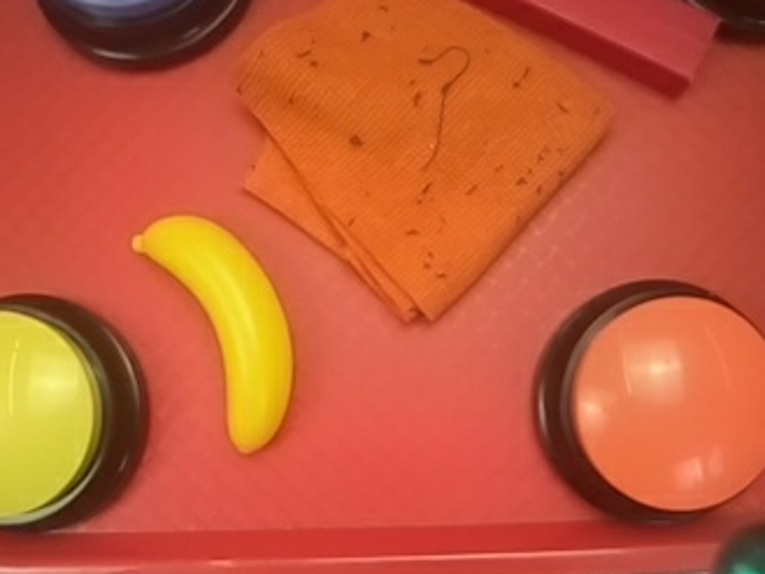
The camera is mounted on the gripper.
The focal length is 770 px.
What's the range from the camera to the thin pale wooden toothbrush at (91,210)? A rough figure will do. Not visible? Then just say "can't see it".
can't see it
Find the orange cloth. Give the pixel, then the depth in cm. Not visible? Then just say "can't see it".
(424,133), 27 cm
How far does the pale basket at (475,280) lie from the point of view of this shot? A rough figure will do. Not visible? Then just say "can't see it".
can't see it
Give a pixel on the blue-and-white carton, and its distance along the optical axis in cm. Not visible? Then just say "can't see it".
can't see it
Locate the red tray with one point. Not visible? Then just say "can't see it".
(401,482)
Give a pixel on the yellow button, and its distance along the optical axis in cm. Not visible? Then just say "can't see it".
(5,410), 24 cm
